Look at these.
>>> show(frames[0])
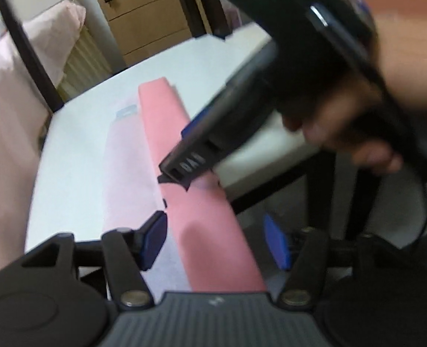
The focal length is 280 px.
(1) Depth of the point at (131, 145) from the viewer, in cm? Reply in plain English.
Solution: Roughly 28 cm from the viewpoint.
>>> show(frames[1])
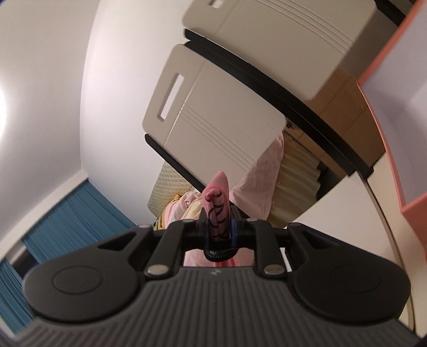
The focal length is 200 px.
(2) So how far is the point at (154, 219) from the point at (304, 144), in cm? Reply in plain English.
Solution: ~266 cm
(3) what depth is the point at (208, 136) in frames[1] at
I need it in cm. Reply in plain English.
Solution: That's 50 cm.
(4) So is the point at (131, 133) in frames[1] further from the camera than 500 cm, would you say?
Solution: No
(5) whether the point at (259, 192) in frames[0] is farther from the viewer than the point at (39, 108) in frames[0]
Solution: No
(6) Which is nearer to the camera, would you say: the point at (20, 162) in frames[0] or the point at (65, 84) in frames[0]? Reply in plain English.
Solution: The point at (20, 162) in frames[0] is nearer the lens.
